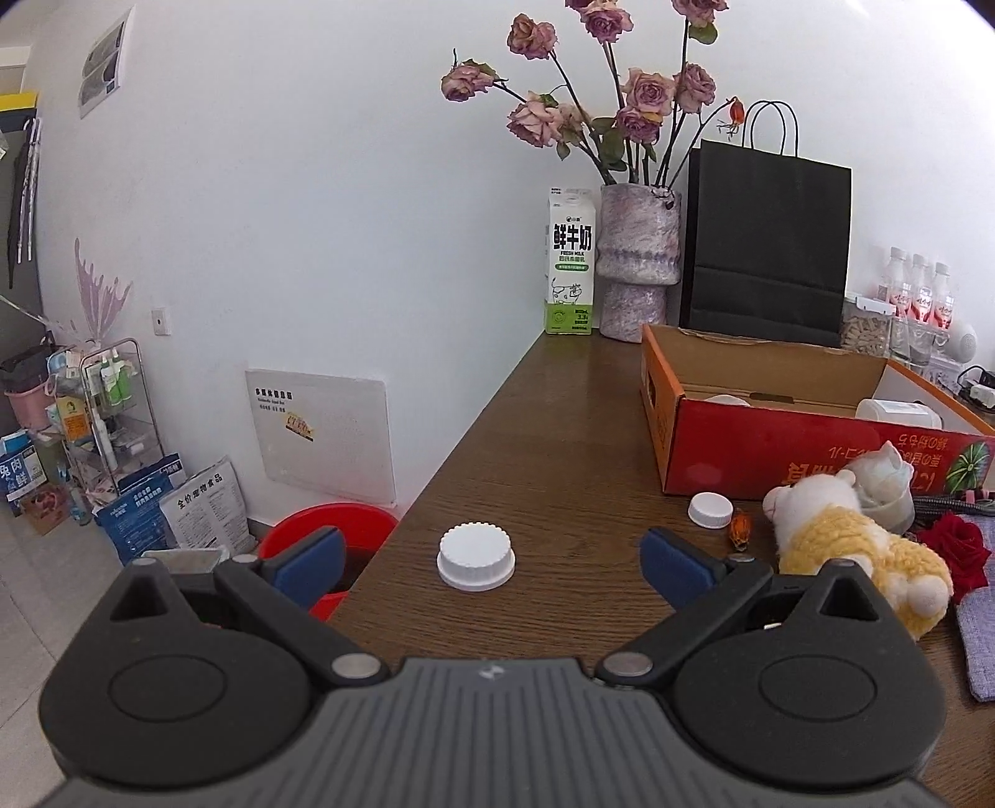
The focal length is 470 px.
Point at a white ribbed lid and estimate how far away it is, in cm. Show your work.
Pixel: (476, 557)
Edges: (436, 557), (515, 557)
Span in pixels = 515 - 436 = 79 px
Physical span ~ 4.1 cm
Depth = focal length * physical span / span in pixels = 470 * 4.1 / 79 = 24.4 cm
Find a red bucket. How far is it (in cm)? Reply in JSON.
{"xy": [365, 526], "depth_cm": 101.7}
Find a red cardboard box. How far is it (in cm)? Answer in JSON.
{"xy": [778, 454], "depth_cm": 26.4}
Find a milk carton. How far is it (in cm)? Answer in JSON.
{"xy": [571, 268], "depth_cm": 67.3}
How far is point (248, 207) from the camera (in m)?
0.89
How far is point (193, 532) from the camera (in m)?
1.05
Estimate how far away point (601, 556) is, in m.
0.25
